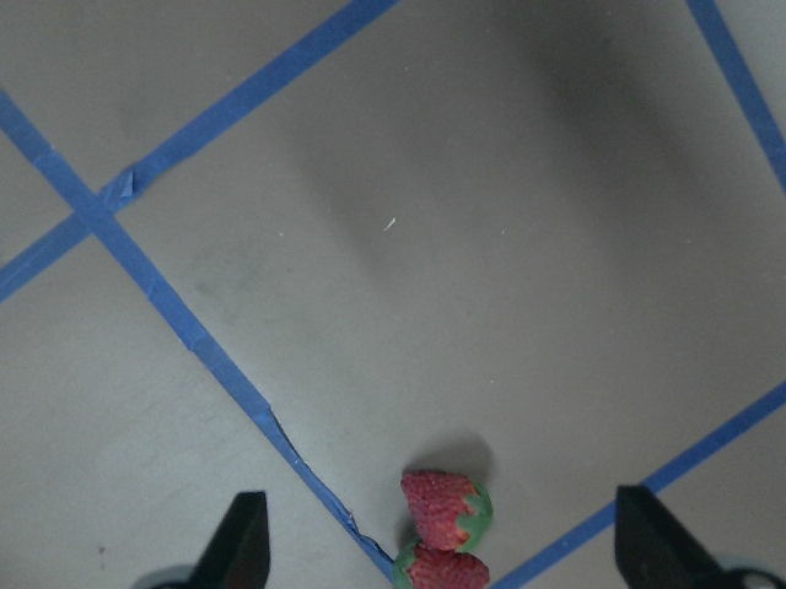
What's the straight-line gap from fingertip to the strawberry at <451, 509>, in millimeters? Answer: 74 millimeters
